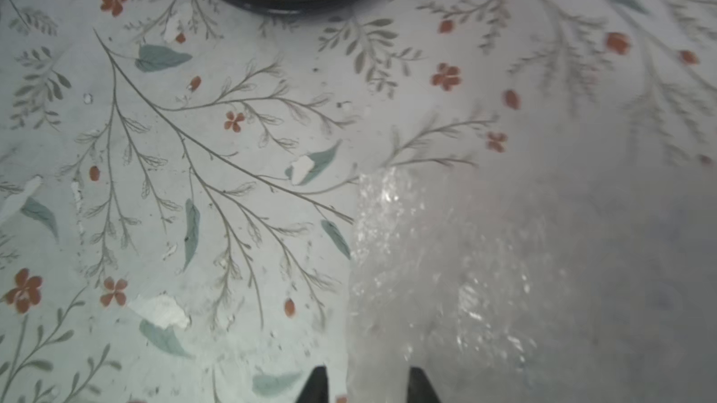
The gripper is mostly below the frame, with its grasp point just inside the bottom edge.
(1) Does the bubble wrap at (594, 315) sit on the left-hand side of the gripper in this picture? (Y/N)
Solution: N
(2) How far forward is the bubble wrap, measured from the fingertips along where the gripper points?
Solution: 56 millimetres
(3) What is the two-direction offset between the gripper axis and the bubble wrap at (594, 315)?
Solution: 116 millimetres right, then 24 millimetres down
